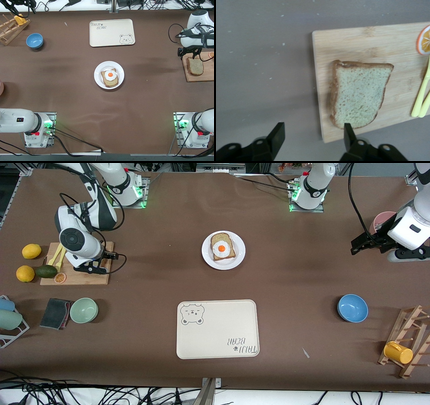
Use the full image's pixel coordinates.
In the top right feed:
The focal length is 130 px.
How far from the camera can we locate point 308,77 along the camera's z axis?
241 mm

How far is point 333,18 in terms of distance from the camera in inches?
8.39

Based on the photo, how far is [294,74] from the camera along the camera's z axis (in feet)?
0.762

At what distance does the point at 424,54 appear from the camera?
0.876ft

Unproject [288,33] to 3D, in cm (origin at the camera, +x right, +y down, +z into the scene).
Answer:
(-5.6, -7.6, 20.5)

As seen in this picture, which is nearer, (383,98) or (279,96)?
(279,96)

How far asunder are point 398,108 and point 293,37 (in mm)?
291

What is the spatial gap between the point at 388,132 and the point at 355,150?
313 millimetres

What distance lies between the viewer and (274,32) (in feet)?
0.655

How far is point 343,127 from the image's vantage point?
26.6 centimetres

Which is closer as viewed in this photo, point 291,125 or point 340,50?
point 340,50

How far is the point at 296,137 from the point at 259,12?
246 mm

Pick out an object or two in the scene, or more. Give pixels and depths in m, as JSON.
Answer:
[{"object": "wooden cutting board", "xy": [356, 43], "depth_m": 0.227}]

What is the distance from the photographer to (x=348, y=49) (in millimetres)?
227

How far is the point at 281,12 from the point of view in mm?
192

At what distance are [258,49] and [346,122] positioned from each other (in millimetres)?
208

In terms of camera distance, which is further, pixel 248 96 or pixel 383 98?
pixel 383 98

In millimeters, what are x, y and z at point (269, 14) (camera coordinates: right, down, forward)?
(-80, -98, 189)
